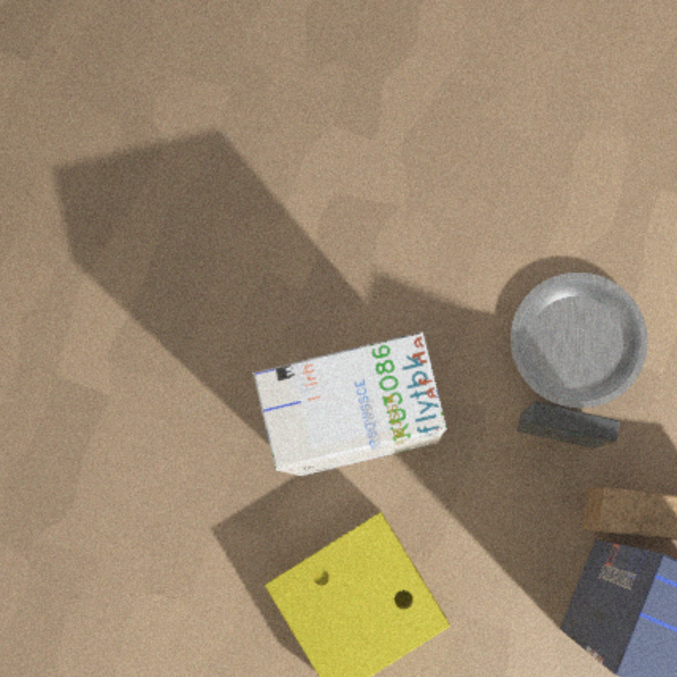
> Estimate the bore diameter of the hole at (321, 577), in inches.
0.3
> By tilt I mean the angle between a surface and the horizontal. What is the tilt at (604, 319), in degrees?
1
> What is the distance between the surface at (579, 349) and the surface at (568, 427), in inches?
2.8
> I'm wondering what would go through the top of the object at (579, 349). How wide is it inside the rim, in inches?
2.3
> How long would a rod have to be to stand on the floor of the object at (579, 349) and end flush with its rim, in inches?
0.3
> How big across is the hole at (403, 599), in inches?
0.3
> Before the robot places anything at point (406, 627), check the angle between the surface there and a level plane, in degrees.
0
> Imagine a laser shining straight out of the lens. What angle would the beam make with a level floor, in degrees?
81
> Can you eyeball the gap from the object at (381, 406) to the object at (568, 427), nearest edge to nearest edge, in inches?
1.5
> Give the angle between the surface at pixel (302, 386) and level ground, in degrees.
0
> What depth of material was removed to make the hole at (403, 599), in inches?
0.6
